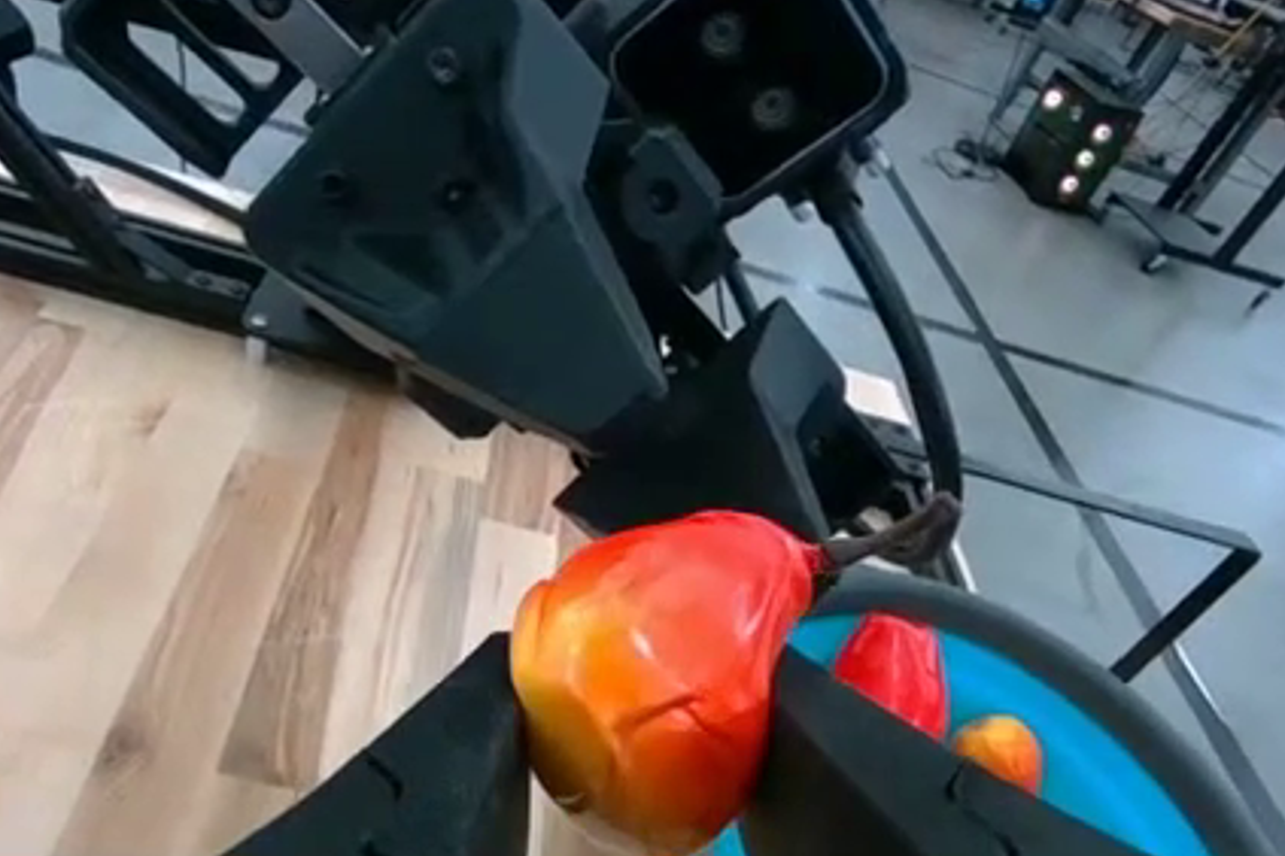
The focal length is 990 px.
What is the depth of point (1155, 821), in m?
0.35
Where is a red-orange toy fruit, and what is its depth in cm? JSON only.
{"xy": [663, 684], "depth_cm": 8.4}
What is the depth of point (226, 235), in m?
0.65
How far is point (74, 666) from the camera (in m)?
0.40
